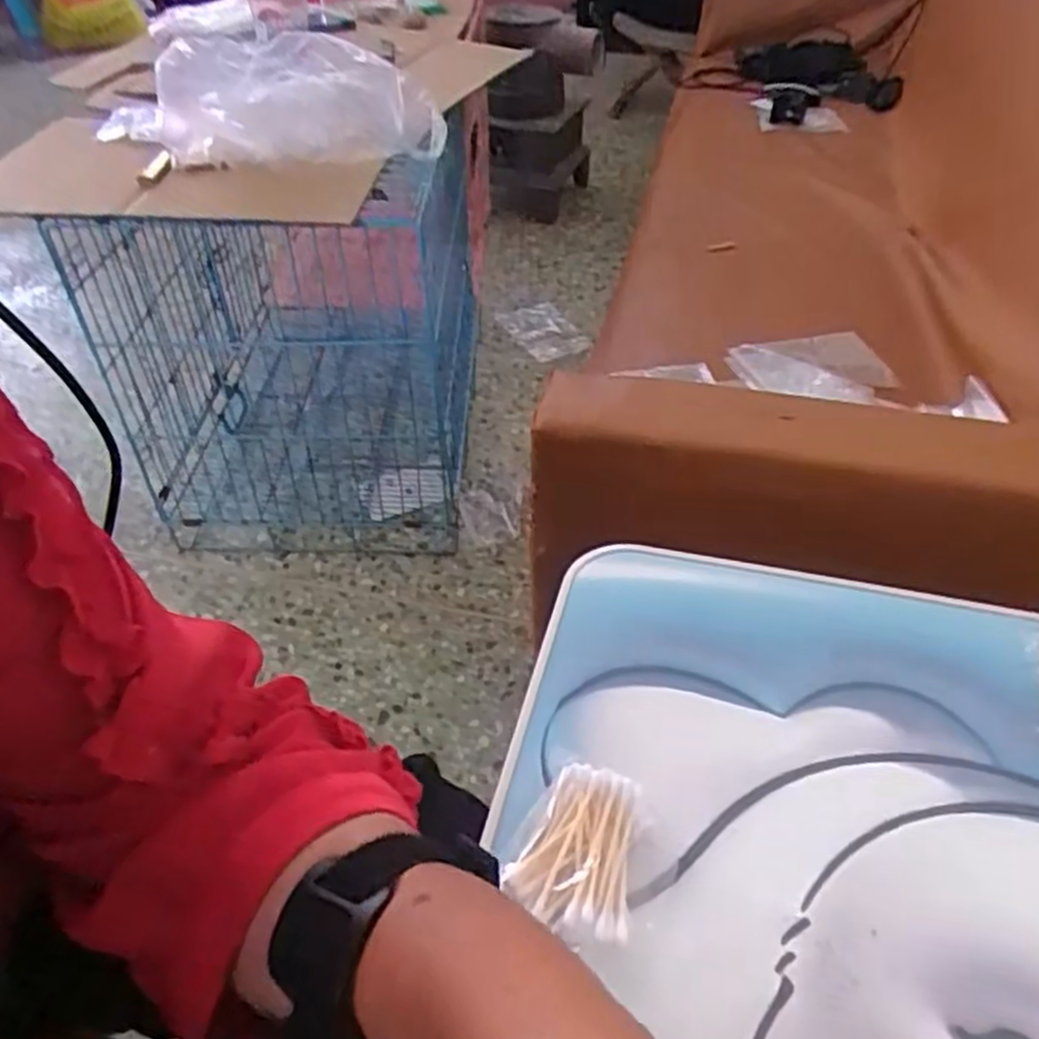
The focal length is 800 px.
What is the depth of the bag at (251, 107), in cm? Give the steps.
Edge pixels: (97, 132), (443, 121)
True size ≈ 39.5 cm
Size in pixels = √((443 − 97)² + (132 − 121)²) = 346 px
Distance = focal length × true size / size in pixels = 800 × 39.5 / 346 = 91.3 cm
